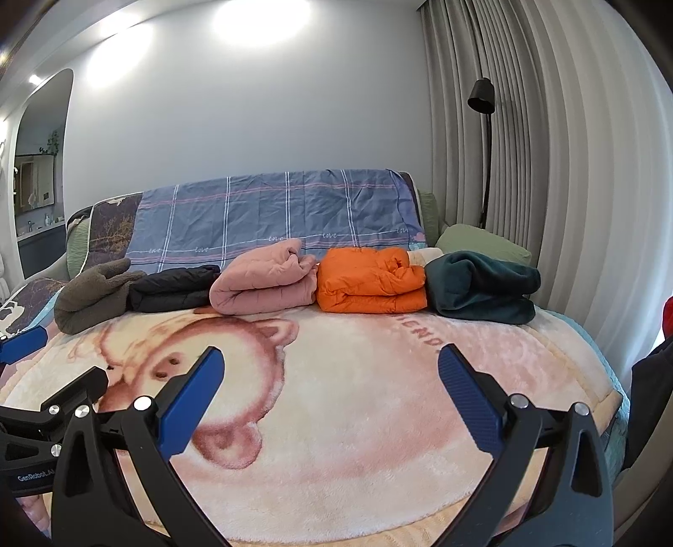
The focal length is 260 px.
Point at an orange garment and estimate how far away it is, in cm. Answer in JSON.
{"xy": [365, 280], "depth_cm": 49.0}
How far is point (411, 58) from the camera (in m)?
1.268
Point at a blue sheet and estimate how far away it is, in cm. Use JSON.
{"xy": [211, 221], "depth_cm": 114.6}
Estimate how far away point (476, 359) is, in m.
0.316
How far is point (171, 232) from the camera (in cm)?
108.7
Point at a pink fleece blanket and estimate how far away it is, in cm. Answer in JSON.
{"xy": [269, 278], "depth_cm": 49.3}
